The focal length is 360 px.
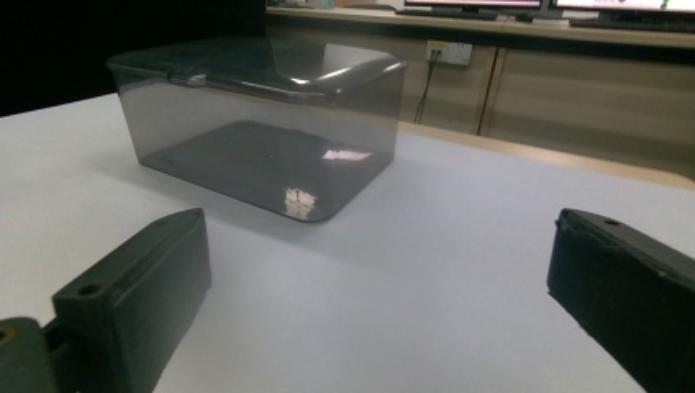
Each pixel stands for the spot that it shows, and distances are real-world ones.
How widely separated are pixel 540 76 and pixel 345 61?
1.291m

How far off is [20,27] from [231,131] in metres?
1.170

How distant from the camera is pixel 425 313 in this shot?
0.666 ft

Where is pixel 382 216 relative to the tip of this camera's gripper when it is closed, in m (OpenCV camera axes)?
(0.020, 0.011, 0.175)

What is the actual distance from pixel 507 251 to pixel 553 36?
36.87 inches

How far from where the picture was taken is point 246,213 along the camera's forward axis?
28.5cm

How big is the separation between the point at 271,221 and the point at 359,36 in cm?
143.4

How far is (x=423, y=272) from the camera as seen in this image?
23.2 cm

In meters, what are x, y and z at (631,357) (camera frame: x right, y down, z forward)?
(0.055, 0.031, 0.068)

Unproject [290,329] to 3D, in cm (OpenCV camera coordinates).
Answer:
(-3.0, 7.2, 19.1)

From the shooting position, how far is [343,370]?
0.172 metres

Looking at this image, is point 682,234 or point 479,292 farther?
point 682,234

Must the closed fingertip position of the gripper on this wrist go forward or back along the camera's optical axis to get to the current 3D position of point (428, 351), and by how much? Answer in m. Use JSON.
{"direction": "forward", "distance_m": 0.069}

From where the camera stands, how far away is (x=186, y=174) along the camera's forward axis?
0.322 metres

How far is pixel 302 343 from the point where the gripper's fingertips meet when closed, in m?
0.105

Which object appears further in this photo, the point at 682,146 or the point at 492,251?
the point at 682,146

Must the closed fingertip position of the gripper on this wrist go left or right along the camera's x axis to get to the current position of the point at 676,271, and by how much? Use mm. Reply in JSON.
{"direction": "right", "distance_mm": 49}

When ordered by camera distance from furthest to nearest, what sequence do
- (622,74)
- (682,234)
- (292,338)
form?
(622,74)
(682,234)
(292,338)

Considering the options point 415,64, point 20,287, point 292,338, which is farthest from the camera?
point 415,64

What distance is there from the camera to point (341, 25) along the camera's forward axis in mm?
1317

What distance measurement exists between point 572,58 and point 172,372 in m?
1.504

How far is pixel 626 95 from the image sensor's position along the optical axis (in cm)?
122.7

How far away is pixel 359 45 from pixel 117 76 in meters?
1.371

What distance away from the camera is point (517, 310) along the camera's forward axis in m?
0.206

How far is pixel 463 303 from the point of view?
21.0cm

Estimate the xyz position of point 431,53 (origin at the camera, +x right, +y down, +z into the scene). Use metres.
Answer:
(0.336, -0.564, 1.403)

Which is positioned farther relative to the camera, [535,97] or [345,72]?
[535,97]
